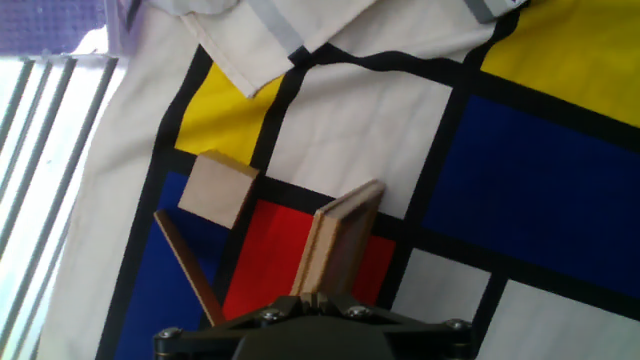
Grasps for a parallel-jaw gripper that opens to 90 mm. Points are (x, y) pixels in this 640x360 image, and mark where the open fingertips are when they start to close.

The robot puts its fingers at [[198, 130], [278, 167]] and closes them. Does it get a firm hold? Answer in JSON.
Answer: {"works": false, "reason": "slips"}

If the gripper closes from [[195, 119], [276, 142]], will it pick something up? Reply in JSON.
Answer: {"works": false, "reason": "misses"}

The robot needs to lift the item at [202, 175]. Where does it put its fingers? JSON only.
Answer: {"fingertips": [[184, 170], [263, 203]]}

